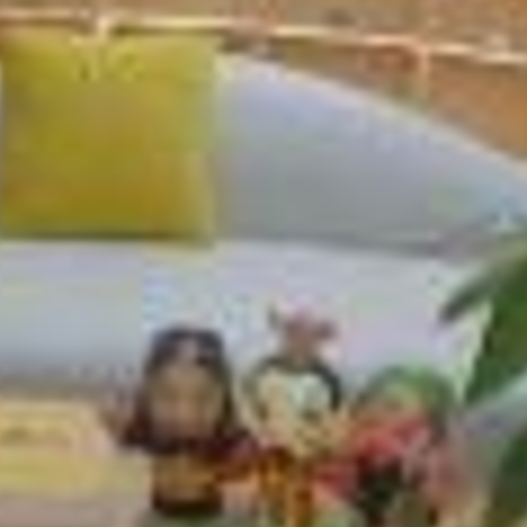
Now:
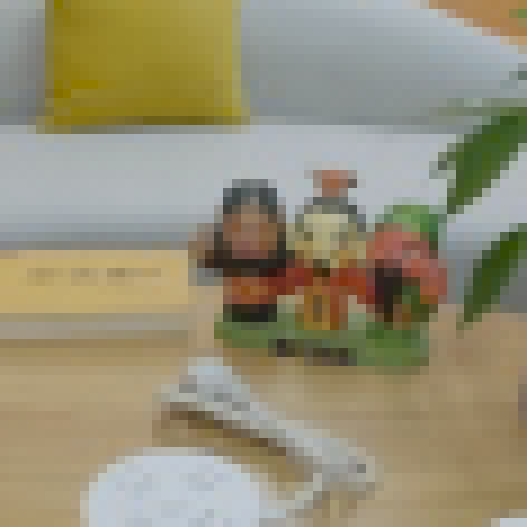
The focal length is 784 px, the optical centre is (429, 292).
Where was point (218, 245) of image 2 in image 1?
[141, 416]
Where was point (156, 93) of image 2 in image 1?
[113, 201]
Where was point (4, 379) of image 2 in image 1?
out of view
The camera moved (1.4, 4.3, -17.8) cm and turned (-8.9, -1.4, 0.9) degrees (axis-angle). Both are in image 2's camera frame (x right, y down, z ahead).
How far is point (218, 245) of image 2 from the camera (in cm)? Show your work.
Same point in image 1: (141, 416)
Lens distortion: too large to triangulate
Estimated depth ≈ 60.0 cm
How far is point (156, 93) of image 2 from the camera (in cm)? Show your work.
Same point in image 1: (113, 201)
Lens distortion: too large to triangulate
Estimated depth ≈ 136.2 cm
